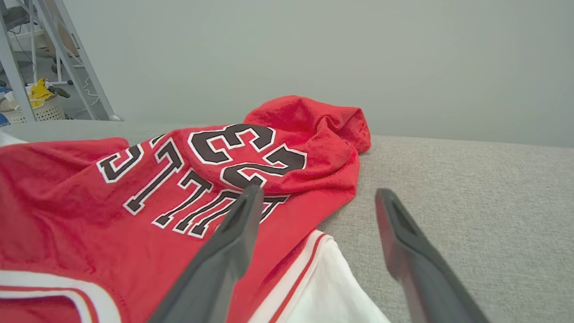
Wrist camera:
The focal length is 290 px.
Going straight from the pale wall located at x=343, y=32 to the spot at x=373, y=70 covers 87 mm.
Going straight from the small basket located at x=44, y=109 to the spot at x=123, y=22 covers 1025 mm.
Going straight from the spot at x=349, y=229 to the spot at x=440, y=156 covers 168 mm.
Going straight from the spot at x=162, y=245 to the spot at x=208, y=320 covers 178 mm.
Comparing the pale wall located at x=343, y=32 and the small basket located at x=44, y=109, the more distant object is the small basket.
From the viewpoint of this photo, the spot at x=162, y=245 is 221 mm away.
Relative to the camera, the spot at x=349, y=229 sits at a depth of 226 mm.
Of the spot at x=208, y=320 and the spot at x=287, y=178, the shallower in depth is the spot at x=208, y=320.
